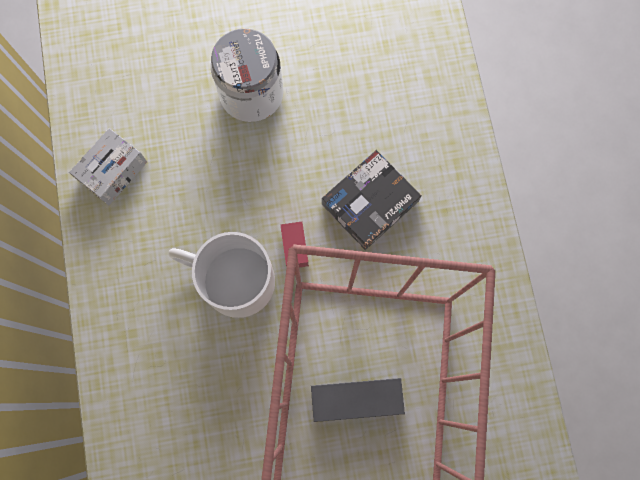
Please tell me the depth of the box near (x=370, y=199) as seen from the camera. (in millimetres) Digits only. 830
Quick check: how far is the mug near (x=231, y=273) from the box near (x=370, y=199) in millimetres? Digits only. 183
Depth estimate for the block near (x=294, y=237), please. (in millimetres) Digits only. 821
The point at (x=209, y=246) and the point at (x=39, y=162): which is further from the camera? point at (x=39, y=162)
